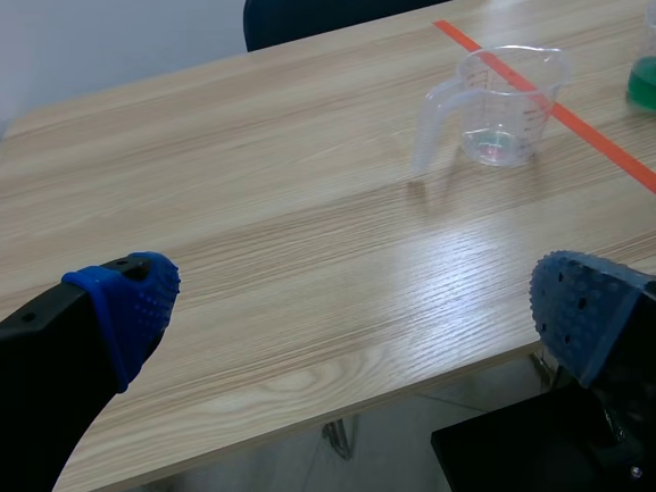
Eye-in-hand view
Of the two, the spot at <329, 286> and the spot at <196, 411>, which is closest to the camera?
The spot at <196, 411>
I want to know how far the spot at <227, 222> is from the spot at <329, 286>.
5.2 inches
For this image, is the spot at <51, 33> less than 11 inches away from the camera? True or false?
False
Taking the spot at <302, 227> as the closer one, how much farther is the spot at <117, 92>?
9.7 inches
